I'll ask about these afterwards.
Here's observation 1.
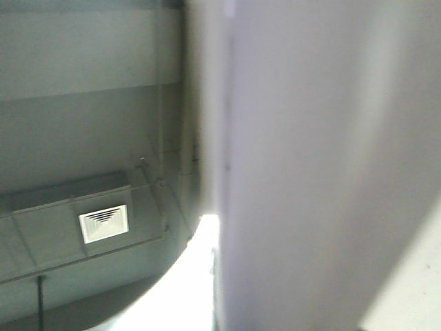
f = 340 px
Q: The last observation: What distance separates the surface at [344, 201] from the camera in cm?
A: 7 cm.
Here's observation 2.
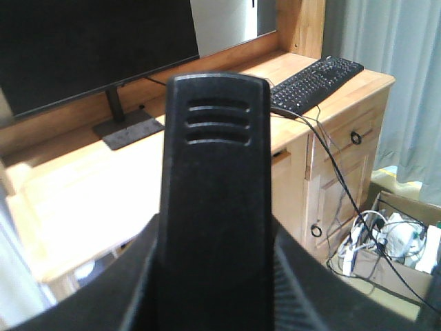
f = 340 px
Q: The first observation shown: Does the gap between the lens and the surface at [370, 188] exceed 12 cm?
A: No.
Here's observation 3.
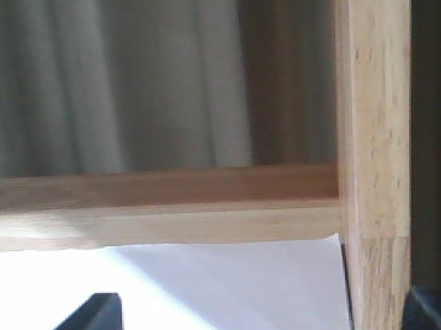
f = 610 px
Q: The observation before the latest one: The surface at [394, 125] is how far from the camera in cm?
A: 159 cm.
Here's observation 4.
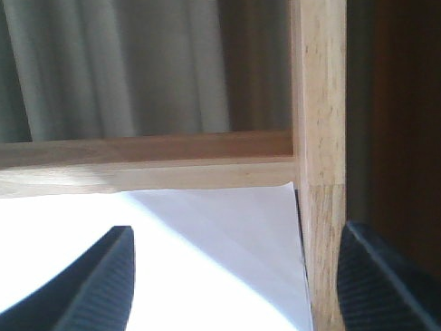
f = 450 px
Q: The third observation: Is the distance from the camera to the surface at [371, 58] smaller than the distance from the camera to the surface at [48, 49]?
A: Yes.
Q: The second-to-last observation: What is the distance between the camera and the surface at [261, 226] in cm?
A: 38 cm.
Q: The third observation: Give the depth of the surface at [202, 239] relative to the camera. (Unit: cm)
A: 37 cm.
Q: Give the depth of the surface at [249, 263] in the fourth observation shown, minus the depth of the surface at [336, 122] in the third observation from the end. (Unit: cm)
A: -71 cm.
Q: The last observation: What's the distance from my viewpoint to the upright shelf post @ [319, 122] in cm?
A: 19 cm.
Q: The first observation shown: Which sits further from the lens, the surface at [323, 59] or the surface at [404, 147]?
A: The surface at [404, 147].
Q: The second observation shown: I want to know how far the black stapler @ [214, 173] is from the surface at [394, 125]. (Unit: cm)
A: 172 cm.
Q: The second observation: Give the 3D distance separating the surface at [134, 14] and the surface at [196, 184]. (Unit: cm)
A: 85 cm.
